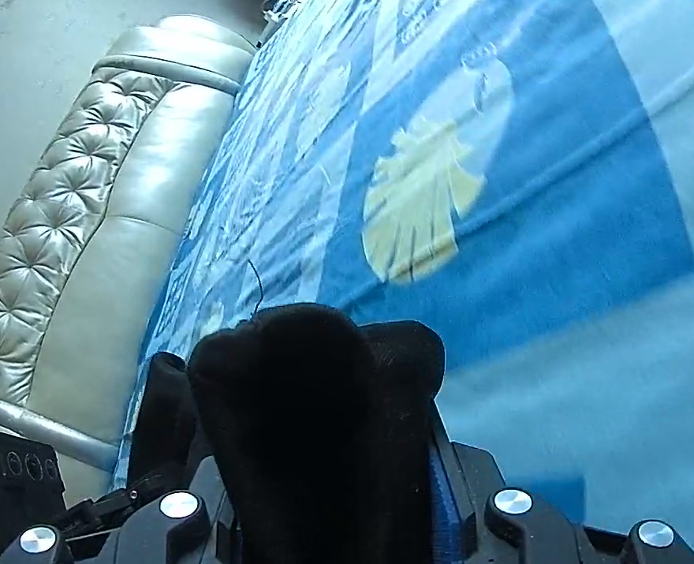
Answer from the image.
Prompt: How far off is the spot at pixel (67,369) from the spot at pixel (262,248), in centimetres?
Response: 83.8

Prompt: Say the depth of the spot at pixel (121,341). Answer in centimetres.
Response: 113.3

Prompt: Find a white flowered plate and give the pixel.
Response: not in frame

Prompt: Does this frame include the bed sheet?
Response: yes

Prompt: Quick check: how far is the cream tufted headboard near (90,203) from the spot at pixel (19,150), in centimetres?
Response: 53.3

